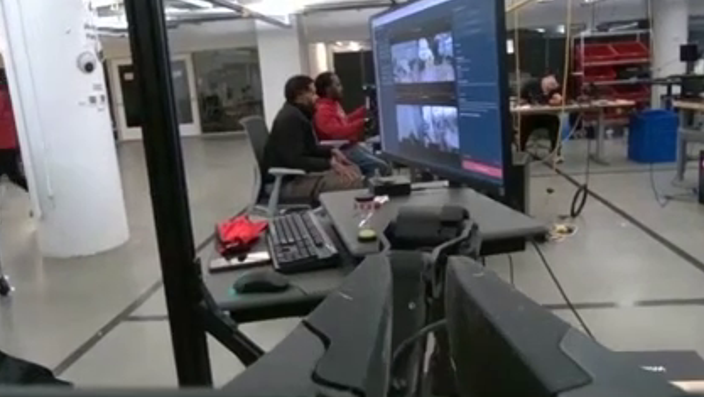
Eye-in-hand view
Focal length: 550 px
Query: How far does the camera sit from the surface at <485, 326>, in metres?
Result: 0.08
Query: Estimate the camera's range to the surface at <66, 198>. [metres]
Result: 4.24
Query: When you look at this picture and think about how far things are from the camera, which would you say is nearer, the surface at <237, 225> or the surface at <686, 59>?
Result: surface at <237, 225>
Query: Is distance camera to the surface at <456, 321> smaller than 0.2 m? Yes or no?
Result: yes
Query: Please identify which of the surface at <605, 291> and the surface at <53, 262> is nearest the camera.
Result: surface at <605, 291>
